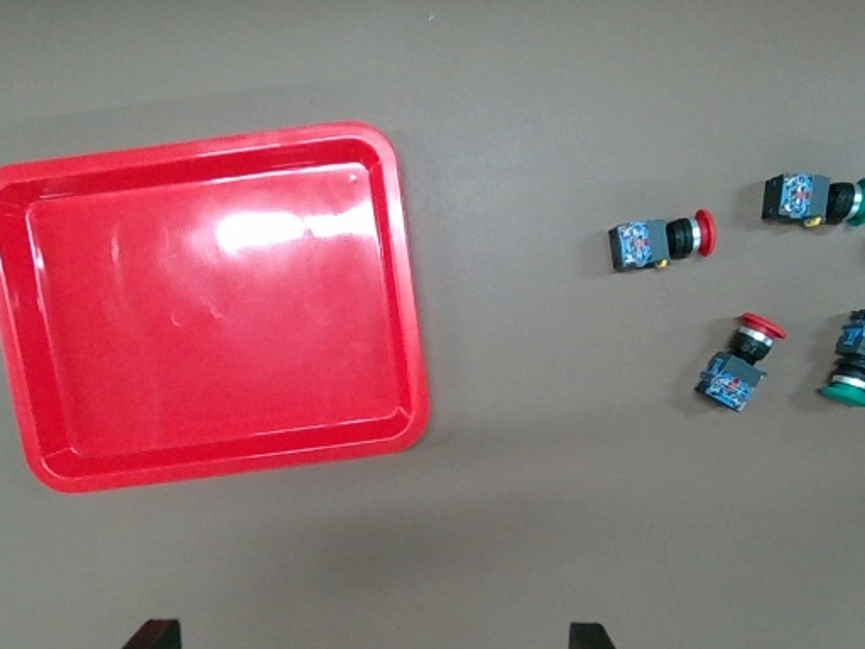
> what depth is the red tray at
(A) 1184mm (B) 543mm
(B) 543mm
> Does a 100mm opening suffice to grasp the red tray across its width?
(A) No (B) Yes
(A) No
